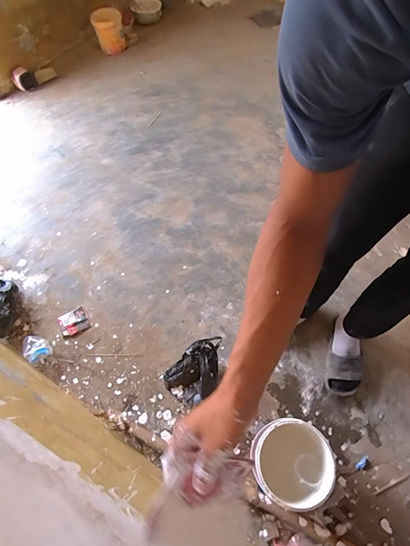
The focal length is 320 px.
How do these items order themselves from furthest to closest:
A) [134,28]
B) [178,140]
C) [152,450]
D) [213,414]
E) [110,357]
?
[134,28] → [178,140] → [110,357] → [152,450] → [213,414]

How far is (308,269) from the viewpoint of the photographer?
39.9 cm

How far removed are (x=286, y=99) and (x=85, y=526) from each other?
496 mm

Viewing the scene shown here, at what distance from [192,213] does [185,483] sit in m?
1.04

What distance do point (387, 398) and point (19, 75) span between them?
6.930 feet

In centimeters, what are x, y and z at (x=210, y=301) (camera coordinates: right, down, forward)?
(1.9, 10.1, 113.7)

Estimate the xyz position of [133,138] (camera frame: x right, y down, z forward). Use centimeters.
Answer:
(-33.0, -62.3, 147.5)

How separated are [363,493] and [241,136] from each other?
141.3 centimetres

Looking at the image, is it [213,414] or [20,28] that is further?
[20,28]

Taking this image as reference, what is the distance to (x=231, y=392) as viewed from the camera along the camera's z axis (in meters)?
0.38

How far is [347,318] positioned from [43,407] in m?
0.84

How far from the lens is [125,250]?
1.22 m

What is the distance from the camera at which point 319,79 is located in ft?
0.80

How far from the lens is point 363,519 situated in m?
0.84

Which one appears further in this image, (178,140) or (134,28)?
(134,28)

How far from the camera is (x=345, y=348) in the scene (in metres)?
0.98

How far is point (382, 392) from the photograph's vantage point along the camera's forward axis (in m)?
0.98

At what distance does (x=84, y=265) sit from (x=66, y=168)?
501mm

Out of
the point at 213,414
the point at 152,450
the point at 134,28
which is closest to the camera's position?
the point at 213,414

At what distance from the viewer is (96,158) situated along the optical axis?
1.43m

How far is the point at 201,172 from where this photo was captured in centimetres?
139.5

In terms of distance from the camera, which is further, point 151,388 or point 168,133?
point 168,133

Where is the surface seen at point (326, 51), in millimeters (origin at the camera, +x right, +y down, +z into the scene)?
(87, -158, 226)
